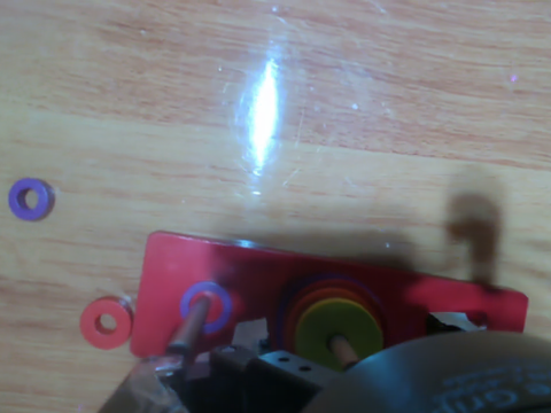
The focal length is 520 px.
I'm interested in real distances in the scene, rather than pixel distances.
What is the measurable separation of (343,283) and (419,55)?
11.4 cm

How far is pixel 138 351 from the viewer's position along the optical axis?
24.4 centimetres

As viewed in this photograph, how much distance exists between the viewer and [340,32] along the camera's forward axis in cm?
24.9

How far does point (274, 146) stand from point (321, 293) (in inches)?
2.94

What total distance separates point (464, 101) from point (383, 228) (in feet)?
0.23

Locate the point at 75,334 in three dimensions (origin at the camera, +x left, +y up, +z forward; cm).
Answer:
(9.8, -6.3, 25.2)

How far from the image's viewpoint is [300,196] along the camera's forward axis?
252mm

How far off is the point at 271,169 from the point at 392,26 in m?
0.09

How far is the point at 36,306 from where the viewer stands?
0.821 feet

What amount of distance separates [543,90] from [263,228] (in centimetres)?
14.9

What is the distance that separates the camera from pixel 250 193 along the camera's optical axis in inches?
9.90

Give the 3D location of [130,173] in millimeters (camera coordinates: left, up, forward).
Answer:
(70, 16, 249)

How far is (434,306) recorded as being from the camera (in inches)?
9.77

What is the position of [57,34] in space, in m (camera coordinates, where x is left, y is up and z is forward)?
(0.103, 0.082, 0.245)

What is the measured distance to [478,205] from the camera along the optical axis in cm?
25.5

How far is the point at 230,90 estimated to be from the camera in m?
0.25

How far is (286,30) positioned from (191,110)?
0.194ft

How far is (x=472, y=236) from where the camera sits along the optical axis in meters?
0.26
